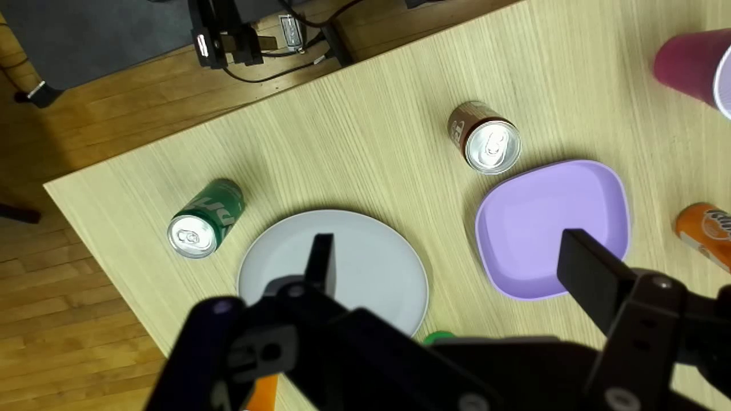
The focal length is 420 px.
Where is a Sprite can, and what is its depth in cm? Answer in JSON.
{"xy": [214, 205], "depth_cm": 47.6}
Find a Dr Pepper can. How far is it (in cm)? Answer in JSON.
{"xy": [471, 122], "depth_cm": 42.5}
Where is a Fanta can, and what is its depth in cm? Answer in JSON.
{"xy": [706, 230], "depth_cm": 49.9}
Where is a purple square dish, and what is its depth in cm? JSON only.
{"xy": [548, 222], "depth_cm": 54.6}
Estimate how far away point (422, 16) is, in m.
1.190
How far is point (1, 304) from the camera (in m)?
1.588
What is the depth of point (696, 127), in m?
0.497
